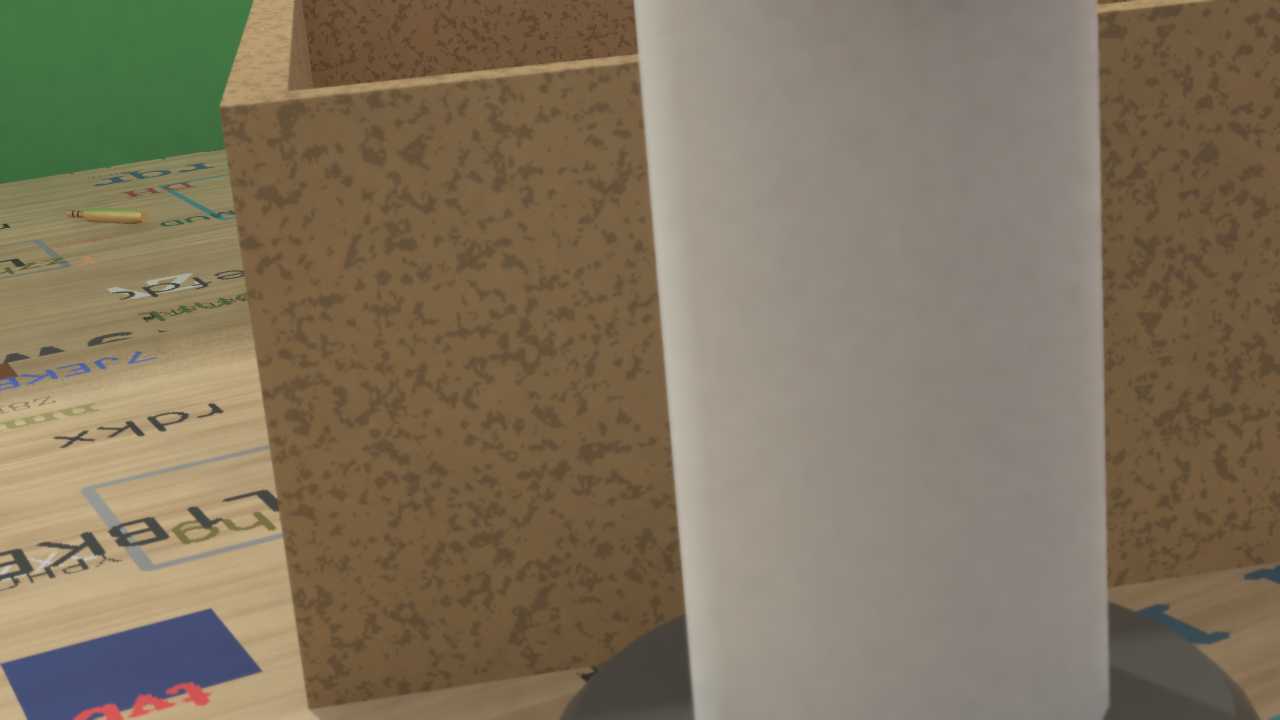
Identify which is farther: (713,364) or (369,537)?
(369,537)

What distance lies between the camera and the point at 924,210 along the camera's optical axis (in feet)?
0.752

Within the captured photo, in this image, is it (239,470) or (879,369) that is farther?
(239,470)

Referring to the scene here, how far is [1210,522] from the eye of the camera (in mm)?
397

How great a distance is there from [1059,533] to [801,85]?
0.070 meters

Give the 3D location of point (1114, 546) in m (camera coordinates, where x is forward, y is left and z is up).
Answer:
(0.394, -0.099, -0.039)

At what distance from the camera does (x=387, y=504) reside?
0.365m

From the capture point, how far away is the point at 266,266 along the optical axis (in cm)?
34.9

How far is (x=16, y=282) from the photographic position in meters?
0.777

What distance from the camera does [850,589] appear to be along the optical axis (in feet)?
0.802

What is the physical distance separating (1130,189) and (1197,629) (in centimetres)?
8.8

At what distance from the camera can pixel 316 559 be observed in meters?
0.366

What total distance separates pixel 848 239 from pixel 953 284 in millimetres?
14

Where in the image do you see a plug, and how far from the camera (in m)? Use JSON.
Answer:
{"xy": [109, 215], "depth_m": 0.879}

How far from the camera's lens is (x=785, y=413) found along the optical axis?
24.0cm

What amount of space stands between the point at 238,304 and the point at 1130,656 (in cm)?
48.0

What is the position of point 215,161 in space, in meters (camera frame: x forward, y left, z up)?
(1.030, 0.232, 0.108)
